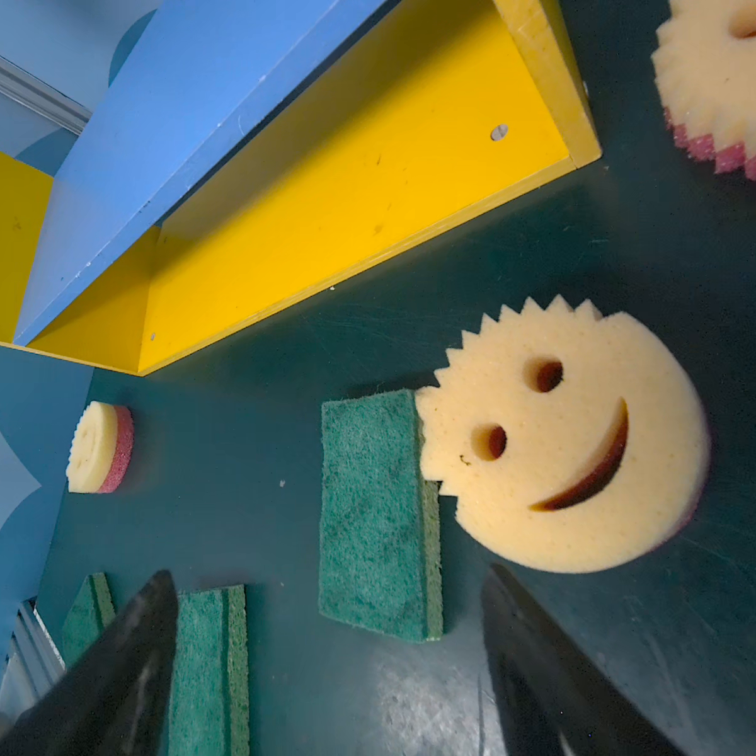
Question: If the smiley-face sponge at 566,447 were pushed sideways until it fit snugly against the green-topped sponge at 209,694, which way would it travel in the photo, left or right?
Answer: left

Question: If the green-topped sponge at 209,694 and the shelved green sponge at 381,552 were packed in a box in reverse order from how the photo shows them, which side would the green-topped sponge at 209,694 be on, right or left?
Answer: right

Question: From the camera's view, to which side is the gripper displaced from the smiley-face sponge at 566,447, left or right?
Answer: left

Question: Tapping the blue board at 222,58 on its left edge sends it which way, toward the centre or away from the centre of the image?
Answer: toward the centre

